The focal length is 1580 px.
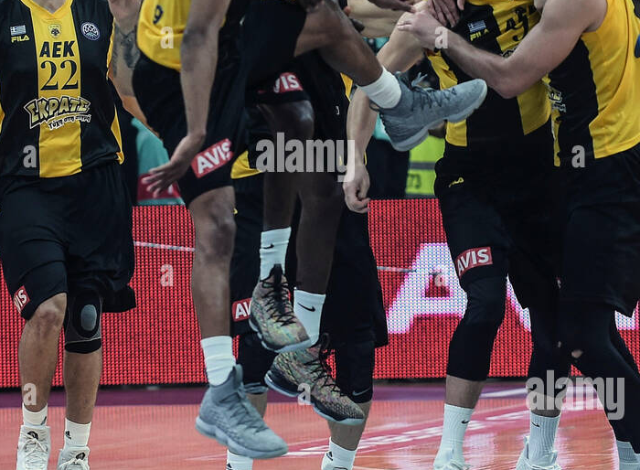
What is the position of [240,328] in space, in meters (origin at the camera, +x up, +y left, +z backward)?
(-0.39, 0.33, -6.55)

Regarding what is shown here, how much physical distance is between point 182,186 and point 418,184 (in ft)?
22.0

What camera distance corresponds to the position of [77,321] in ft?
24.4

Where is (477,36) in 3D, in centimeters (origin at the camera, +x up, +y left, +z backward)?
(85, -67, -672)

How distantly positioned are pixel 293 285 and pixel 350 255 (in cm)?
34

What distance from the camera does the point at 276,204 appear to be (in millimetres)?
6197

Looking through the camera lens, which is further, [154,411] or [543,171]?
[154,411]

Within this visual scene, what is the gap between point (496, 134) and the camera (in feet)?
21.8

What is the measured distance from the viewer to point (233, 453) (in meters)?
6.01

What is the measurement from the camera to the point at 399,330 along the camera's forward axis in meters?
11.6

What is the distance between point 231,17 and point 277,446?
1.54 metres

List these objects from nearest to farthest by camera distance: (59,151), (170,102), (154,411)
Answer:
1. (170,102)
2. (59,151)
3. (154,411)

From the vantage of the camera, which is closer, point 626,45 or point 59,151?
point 626,45

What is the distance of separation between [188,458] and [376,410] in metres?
2.24

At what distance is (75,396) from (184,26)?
2454mm

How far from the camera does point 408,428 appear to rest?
9627 mm

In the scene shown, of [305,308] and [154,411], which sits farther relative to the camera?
[154,411]

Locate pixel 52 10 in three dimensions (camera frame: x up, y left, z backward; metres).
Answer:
(1.07, 1.27, -7.49)

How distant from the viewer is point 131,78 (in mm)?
6703

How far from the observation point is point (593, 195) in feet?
19.9

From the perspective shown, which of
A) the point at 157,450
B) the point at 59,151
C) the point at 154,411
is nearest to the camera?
the point at 59,151

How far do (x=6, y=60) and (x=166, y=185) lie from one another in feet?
7.48

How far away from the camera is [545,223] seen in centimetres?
664
